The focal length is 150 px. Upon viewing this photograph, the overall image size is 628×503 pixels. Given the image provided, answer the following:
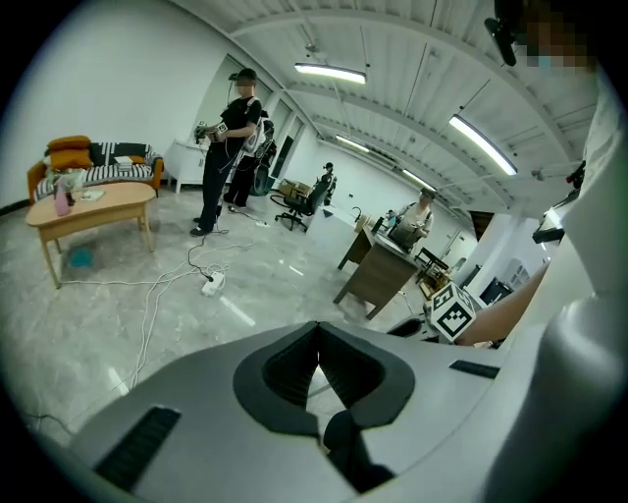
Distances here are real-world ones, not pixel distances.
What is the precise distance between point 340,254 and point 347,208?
3.307m

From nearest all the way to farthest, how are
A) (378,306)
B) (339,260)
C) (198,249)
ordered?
1. (198,249)
2. (378,306)
3. (339,260)

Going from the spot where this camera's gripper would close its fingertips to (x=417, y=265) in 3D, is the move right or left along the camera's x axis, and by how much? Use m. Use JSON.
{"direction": "right", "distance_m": 0.905}

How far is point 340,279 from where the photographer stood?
1.884 m

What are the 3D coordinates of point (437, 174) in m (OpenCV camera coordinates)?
(3.513, -2.172, 3.272)

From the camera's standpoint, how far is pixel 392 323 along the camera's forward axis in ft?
5.027

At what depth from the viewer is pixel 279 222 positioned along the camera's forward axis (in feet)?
8.415

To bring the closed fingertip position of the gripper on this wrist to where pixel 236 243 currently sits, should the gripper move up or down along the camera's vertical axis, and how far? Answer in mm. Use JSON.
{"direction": "up", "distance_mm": 129}

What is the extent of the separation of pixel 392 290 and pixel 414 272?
261 millimetres

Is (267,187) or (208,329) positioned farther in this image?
(267,187)

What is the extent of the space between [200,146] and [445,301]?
9.617 feet

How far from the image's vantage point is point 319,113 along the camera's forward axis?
133.95 inches

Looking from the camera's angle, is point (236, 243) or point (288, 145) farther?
point (288, 145)

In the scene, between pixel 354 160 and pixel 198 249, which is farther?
pixel 354 160

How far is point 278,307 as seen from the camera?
43.54 inches

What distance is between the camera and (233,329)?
30.98 inches

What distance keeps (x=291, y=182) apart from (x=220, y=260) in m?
4.189

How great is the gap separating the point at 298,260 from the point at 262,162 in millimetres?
1781

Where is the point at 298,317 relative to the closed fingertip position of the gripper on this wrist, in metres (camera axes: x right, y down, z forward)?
(-0.131, 0.479, 0.993)

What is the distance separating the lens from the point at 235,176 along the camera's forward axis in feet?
7.074

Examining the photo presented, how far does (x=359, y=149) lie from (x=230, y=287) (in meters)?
5.581

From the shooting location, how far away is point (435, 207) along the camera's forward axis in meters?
4.352

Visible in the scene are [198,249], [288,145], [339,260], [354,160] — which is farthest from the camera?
[354,160]

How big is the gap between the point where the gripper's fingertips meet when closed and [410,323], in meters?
0.313

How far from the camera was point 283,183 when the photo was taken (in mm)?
4681

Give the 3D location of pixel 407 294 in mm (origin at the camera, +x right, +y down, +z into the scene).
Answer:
(1775, 842, 2504)

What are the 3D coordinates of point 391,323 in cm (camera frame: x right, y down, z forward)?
(89.8, 86.6, 153.2)
